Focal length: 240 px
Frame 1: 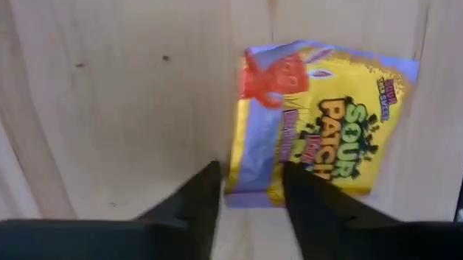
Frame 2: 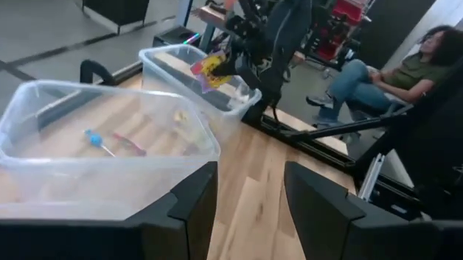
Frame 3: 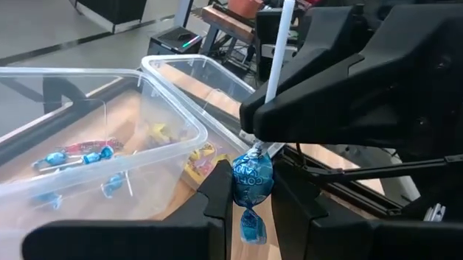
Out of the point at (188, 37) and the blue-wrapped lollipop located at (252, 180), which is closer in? Between the point at (188, 37) and the blue-wrapped lollipop located at (252, 180), the one that comes first in depth is the blue-wrapped lollipop located at (252, 180).
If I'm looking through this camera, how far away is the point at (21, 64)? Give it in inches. The estimated depth of the point at (21, 64) from the camera is 64.8 inches.
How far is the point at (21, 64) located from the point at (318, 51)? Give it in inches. The straight-line distance between the point at (21, 64) and the point at (318, 51) is 86.0 inches.
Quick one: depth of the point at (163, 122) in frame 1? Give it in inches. The point at (163, 122) in frame 1 is at a depth of 3.4 inches.
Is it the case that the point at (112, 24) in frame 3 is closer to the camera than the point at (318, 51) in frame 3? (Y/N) N
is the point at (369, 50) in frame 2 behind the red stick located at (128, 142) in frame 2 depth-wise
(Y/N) Y
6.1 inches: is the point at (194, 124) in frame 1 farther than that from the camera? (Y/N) N
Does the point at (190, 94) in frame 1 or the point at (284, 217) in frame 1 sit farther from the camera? Out of the point at (190, 94) in frame 1 and the point at (284, 217) in frame 1, the one further from the camera is the point at (284, 217) in frame 1.
